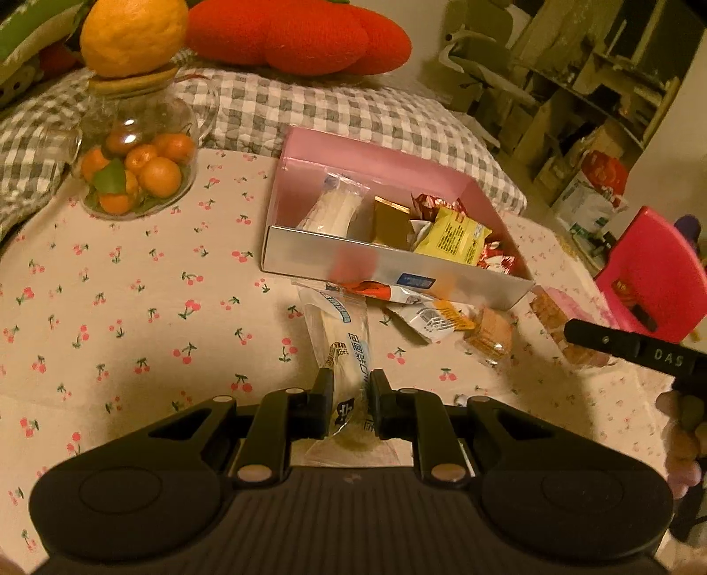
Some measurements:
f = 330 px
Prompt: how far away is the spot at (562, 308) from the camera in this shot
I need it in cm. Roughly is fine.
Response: 22 cm

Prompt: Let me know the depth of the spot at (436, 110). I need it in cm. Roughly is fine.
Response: 49 cm

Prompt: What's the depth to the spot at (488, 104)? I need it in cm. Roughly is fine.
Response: 190 cm

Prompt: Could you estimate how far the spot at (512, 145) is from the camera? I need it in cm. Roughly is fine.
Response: 195 cm

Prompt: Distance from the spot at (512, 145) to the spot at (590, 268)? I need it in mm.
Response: 1133 mm

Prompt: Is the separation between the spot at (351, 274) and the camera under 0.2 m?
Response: no

